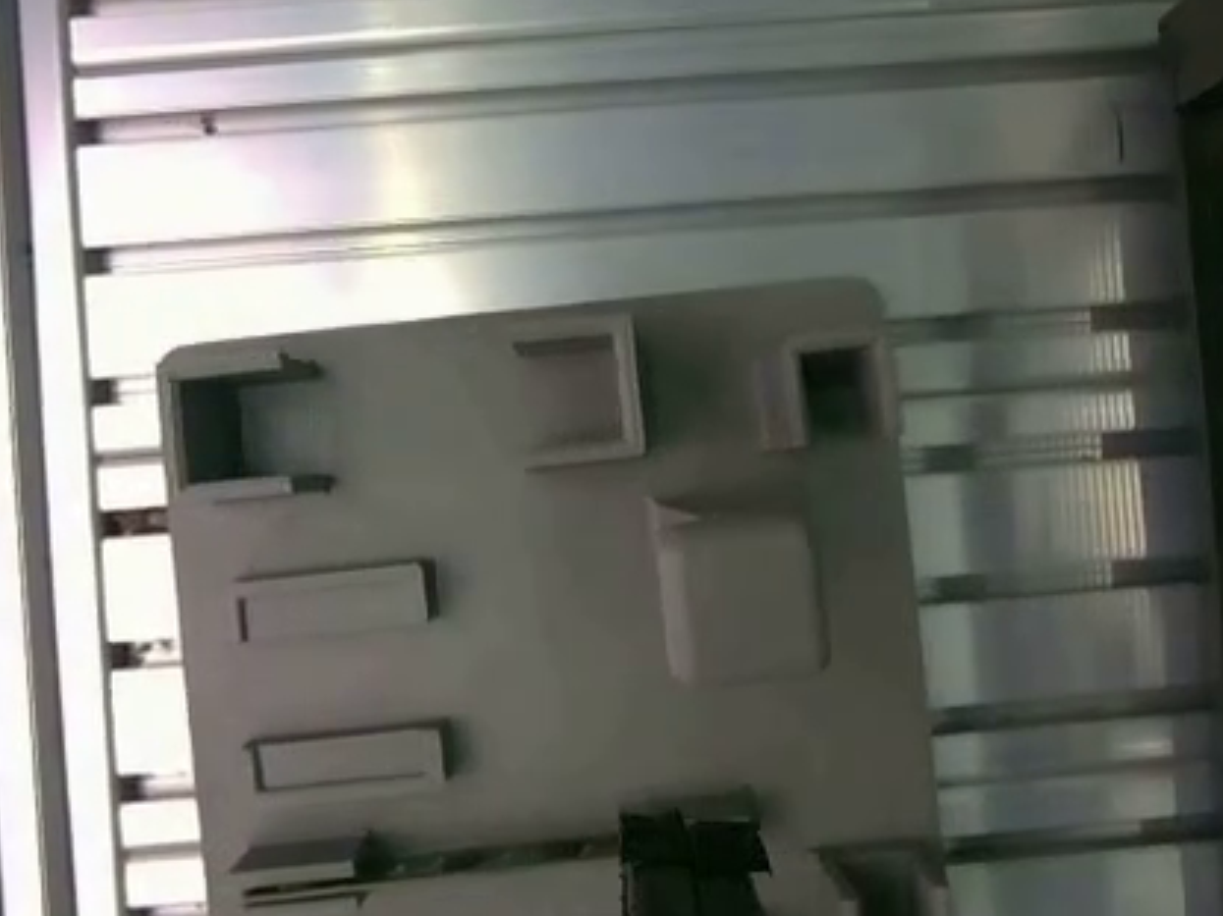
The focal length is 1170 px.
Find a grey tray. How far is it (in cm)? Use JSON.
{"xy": [531, 584], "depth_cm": 34.4}
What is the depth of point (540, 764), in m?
0.343
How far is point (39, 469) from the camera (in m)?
0.352
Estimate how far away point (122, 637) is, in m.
0.349
